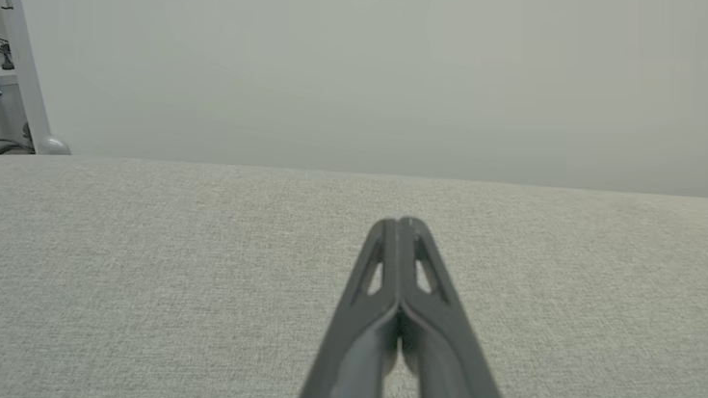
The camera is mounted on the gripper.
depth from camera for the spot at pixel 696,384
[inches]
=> 10.2 inches from the camera.
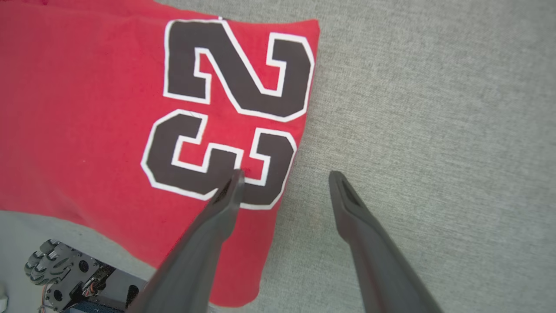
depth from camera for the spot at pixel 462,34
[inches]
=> 4.5 inches from the camera.
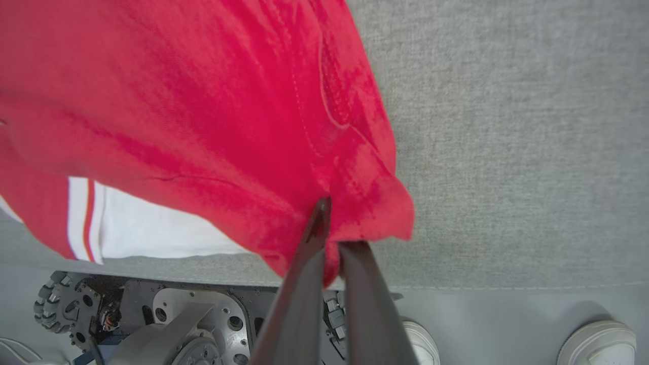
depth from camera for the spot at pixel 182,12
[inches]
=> 3.7 inches from the camera.
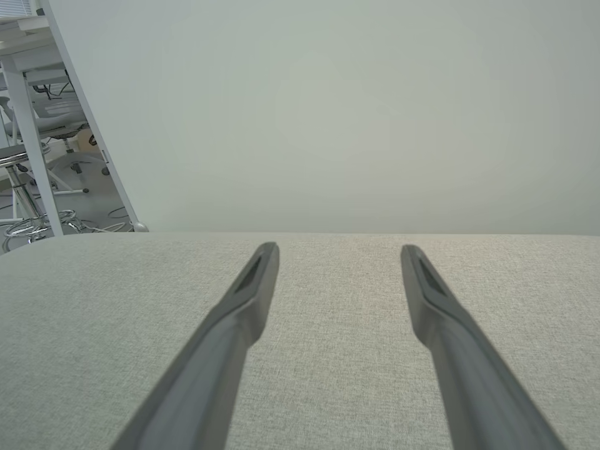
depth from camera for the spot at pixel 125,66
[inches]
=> 27.1 inches from the camera.
